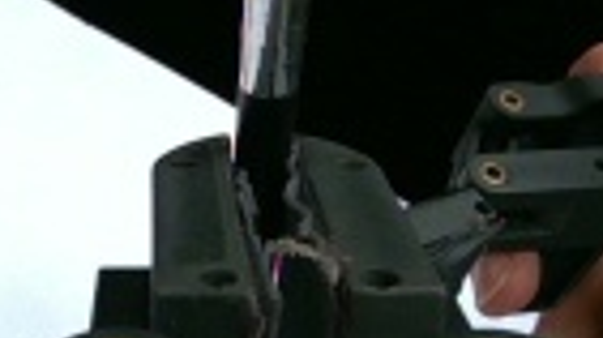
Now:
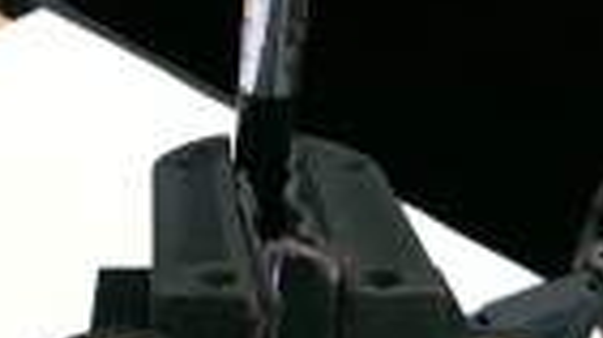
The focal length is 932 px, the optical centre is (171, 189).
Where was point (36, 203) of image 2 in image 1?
out of view
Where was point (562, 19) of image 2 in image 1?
out of view
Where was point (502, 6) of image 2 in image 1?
out of view
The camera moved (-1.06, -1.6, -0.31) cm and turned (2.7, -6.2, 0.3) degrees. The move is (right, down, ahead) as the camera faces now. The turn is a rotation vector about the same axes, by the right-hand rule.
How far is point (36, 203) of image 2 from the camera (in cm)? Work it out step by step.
Same point in image 1: out of view, so can't triangulate
Depth ≈ 44.4 cm
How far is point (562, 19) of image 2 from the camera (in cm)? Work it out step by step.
Same point in image 1: out of view, so can't triangulate
Depth ≈ 90.1 cm
